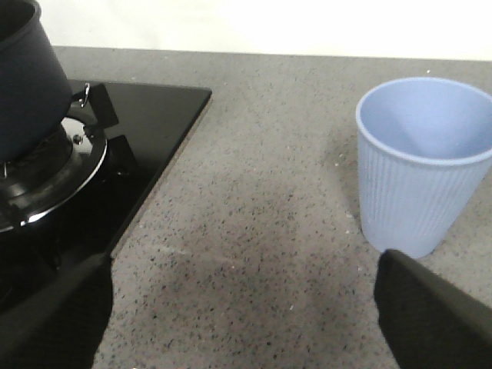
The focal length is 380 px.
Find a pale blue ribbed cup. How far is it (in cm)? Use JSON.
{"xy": [419, 170], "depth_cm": 19.9}
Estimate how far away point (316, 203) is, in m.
0.32
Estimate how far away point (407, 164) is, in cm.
20.0
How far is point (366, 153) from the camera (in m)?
0.22
